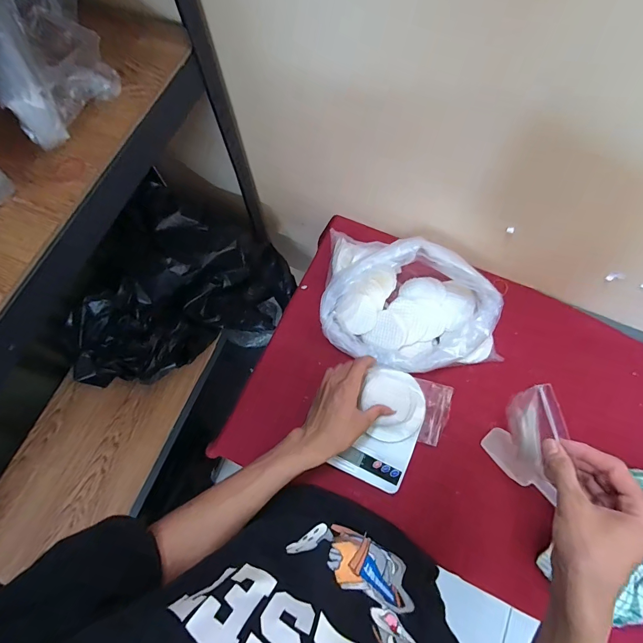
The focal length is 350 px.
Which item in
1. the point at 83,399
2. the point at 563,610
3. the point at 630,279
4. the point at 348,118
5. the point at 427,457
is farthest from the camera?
the point at 83,399

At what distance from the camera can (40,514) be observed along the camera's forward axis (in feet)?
2.42

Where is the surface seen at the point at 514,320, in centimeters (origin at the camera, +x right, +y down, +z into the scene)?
(38.2, -0.2, 69.6)

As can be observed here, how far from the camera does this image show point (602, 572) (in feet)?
0.95

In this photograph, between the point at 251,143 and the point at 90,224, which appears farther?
the point at 251,143

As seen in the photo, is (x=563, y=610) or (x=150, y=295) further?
(x=150, y=295)

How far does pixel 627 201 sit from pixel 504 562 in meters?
0.63

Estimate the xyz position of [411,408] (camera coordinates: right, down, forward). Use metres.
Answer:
(0.141, 0.137, 0.553)

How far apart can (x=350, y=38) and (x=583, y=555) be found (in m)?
0.81

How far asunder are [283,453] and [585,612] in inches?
12.46

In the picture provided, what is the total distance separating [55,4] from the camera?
1.342 ft

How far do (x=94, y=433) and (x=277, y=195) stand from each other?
668mm

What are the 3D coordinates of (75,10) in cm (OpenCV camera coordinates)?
(-28.5, -36.1, 40.9)

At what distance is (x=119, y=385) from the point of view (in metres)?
0.81

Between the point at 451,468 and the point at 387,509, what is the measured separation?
118 mm

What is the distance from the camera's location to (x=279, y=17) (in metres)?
0.55

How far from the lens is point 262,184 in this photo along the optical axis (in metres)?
0.73

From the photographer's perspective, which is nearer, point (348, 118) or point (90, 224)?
point (90, 224)

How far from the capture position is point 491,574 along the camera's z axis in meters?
0.51

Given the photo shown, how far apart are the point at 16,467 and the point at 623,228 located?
4.319 feet

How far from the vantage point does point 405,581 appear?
38.3cm

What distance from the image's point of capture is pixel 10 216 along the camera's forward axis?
0.39 m

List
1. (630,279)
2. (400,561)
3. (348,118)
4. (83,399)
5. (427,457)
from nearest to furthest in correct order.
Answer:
(400,561)
(427,457)
(630,279)
(348,118)
(83,399)
